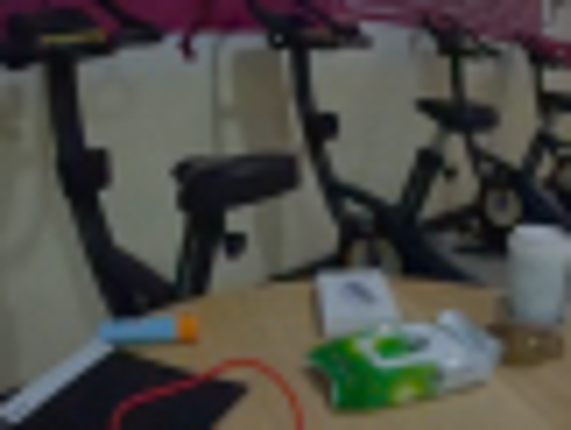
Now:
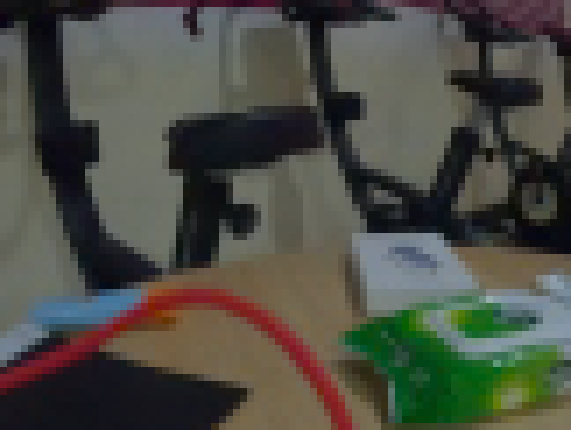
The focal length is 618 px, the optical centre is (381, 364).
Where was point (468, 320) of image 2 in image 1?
[384, 345]
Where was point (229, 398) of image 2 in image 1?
[236, 391]
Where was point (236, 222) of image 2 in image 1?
[229, 245]
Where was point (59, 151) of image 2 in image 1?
[76, 176]
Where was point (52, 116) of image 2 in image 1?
[69, 144]
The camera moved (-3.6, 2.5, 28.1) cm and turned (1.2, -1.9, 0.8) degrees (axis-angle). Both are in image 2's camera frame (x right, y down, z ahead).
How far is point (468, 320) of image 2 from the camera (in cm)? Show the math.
Same point in image 1: (384, 345)
Lens distortion: small
With the camera's turn undone = (384, 345) rotated by (-1.2, 1.9, -0.8) degrees = (404, 358)
Parallax in x = 404 - 468 = -64 px
Pixels from centre = 404 - 381 = 23 px
Depth = (focal length * move right - pixels from centre * move ahead) / parallax = (618 * (-3.6) - 23 * 28.1) / (-64) = (-2224.8 - 646.3) / (-64) = -2871.1 / (-64) = 44.9 cm
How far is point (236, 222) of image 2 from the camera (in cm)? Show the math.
Same point in image 1: (229, 245)
Lens distortion: too large to triangulate
Depth by eye ≈ 105.2 cm
